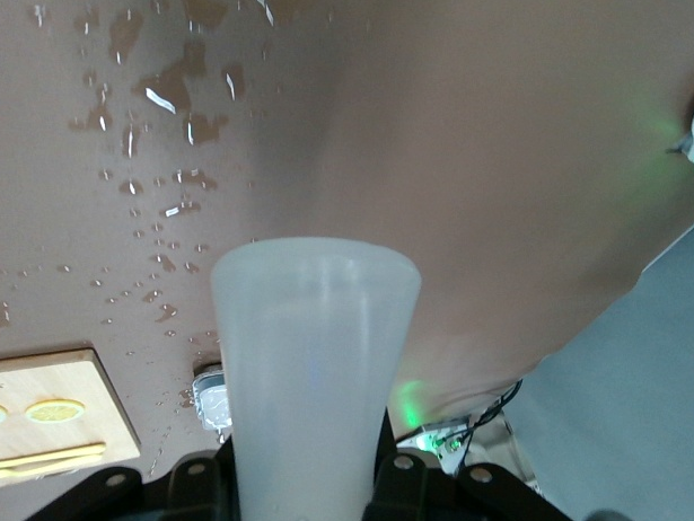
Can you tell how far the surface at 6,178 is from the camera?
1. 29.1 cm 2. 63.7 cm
1.
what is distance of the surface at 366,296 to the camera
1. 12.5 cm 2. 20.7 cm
1.
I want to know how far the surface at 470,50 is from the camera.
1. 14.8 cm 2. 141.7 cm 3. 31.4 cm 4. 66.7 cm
3.
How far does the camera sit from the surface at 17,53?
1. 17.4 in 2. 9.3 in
2.
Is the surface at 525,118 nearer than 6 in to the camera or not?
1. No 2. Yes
1.
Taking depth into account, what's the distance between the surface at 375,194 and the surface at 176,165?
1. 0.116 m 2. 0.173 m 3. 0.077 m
2.
